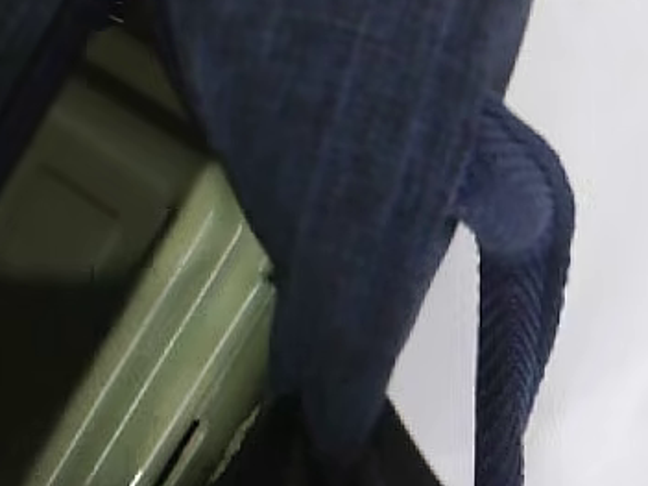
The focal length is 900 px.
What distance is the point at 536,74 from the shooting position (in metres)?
0.35

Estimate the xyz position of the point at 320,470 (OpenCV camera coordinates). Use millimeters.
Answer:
(0, 26, 101)

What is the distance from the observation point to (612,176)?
0.36m

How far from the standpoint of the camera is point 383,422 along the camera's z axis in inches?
4.15

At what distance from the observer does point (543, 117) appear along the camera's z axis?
0.35 metres

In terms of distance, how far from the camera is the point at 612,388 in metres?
0.36

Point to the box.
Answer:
(139, 363)

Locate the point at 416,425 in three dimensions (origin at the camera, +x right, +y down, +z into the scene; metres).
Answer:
(0.034, 0.068, 0.335)

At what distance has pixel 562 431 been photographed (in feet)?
1.15

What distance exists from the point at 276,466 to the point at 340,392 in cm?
2.0

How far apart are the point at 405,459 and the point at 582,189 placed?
28.1 centimetres

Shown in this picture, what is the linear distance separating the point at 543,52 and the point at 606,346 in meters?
0.12

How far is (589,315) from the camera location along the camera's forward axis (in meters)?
0.36

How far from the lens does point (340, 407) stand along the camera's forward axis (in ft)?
0.36
